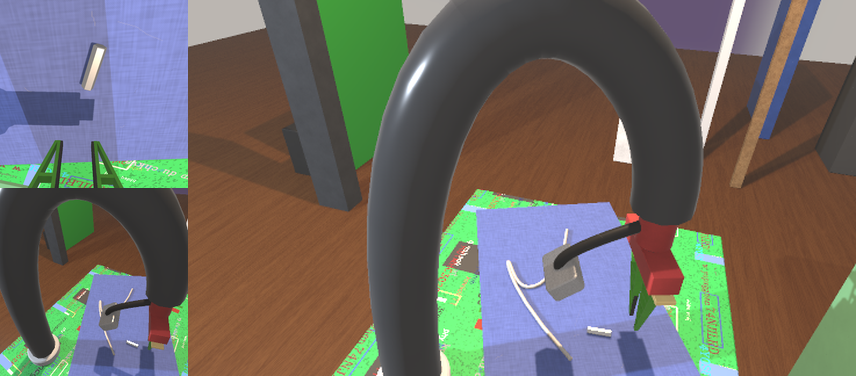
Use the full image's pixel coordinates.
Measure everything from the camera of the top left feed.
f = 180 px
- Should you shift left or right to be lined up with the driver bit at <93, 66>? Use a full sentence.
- Compared with the jaws, the driver bit at <93, 66> is off to the right.
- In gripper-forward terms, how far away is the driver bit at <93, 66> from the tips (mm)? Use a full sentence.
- The along-axis distance from the fingertips to the driver bit at <93, 66> works out to 29 millimeters.
